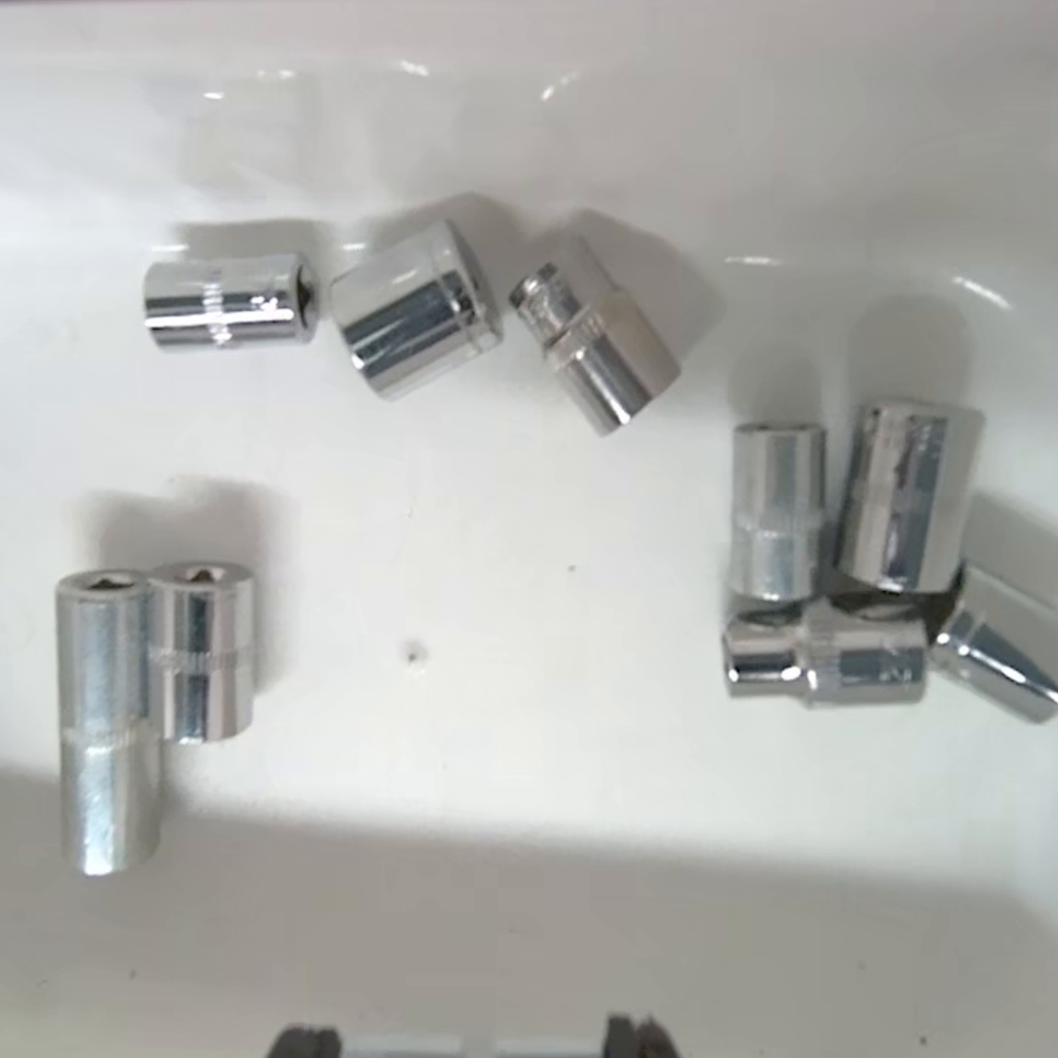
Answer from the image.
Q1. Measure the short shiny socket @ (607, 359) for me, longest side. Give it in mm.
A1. 26 mm.

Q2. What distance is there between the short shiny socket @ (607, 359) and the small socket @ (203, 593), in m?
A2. 0.075 m.

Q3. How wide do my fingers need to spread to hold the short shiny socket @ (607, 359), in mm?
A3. 16 mm.

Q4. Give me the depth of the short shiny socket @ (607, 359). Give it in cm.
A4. 14.7 cm.

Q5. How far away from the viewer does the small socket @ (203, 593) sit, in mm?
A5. 162 mm.

